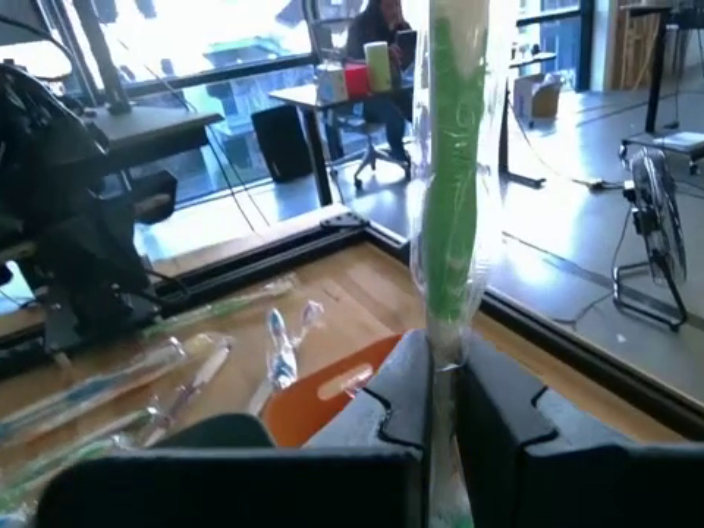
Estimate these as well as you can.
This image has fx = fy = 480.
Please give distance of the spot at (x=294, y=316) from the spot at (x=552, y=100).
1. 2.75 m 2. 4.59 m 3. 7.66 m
2
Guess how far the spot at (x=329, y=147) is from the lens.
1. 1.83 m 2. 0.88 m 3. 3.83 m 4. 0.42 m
3
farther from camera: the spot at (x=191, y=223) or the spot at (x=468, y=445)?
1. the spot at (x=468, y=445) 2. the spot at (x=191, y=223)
2
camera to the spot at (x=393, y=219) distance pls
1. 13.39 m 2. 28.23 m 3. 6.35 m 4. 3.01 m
4
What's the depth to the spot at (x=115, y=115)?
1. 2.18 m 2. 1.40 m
2
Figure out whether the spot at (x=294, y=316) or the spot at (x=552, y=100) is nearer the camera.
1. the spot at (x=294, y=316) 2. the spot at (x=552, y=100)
1
